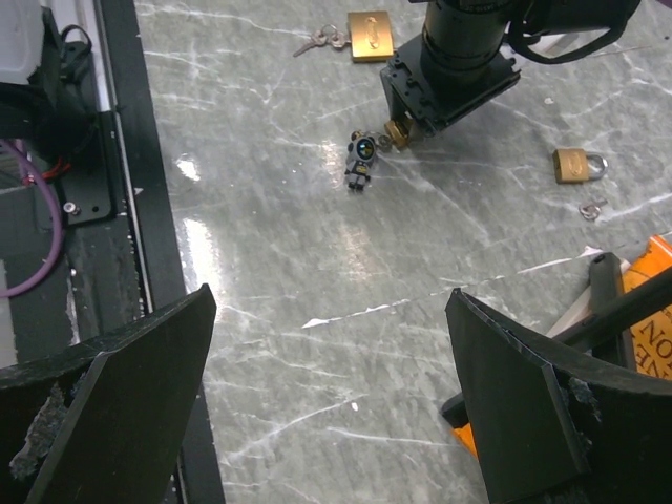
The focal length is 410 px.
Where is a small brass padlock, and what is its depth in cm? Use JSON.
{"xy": [572, 168], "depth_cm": 44.0}
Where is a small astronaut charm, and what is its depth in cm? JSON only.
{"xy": [362, 156], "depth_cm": 42.5}
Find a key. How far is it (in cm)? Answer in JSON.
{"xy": [318, 39], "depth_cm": 46.2}
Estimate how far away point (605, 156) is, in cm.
46.0
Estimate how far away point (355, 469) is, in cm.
38.1
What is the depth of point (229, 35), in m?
0.459
